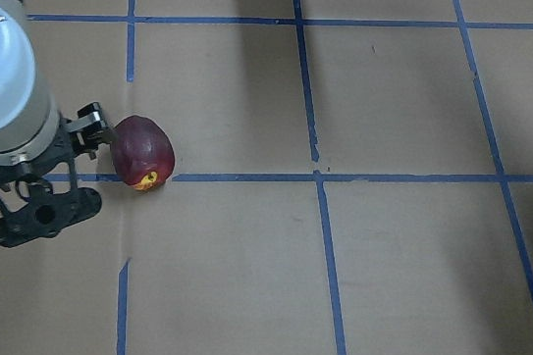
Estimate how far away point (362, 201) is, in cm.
85.3
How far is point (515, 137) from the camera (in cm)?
90.2
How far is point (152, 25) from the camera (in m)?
0.960
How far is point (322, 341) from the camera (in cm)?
76.7
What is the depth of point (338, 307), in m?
0.791
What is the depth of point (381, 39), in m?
0.977
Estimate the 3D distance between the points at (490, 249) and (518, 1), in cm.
39.6
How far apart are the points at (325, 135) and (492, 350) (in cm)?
30.9
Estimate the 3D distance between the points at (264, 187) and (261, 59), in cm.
18.7
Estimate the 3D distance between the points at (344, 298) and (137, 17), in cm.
46.2
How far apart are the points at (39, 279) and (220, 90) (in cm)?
33.1
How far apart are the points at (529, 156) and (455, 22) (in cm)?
21.5
